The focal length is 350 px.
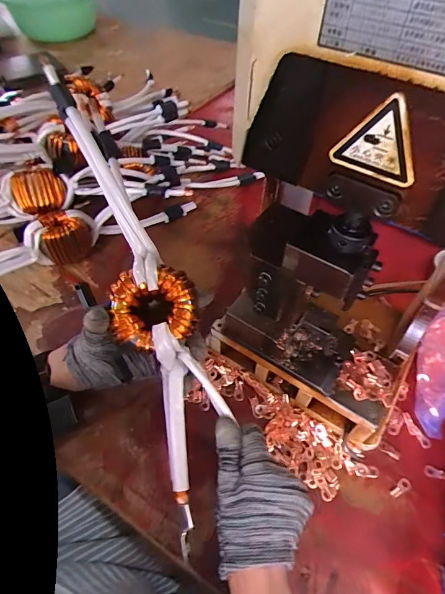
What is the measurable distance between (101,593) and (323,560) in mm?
247

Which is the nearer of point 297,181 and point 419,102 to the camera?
point 419,102

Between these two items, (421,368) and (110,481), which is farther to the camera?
(421,368)

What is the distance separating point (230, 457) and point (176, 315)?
128 millimetres

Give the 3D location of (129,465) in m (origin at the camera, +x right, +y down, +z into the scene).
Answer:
(-0.100, 0.181, 0.378)

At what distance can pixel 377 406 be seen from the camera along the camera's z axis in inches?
14.27

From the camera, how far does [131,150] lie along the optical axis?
62.6cm

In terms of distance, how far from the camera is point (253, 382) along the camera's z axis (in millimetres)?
432

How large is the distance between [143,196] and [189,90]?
78.7cm

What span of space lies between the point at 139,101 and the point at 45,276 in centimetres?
39.6

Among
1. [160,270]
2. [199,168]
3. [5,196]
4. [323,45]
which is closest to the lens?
[323,45]

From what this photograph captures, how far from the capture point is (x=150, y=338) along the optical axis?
30.7 centimetres

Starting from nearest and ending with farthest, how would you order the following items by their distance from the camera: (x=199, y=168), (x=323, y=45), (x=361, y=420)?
(x=323, y=45), (x=361, y=420), (x=199, y=168)

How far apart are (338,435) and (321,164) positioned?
0.306 m

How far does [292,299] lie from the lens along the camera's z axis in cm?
30.1

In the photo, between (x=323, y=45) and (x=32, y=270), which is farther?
(x=32, y=270)

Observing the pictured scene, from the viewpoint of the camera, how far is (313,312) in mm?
390

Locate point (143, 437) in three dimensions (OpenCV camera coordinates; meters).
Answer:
(-0.089, 0.158, 0.395)

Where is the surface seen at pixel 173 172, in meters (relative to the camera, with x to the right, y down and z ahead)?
(-0.090, -0.232, 0.653)

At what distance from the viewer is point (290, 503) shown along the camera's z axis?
0.911 feet

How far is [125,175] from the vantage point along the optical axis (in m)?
0.601

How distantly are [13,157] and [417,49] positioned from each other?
0.556 m

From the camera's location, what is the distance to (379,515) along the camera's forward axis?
1.159 ft
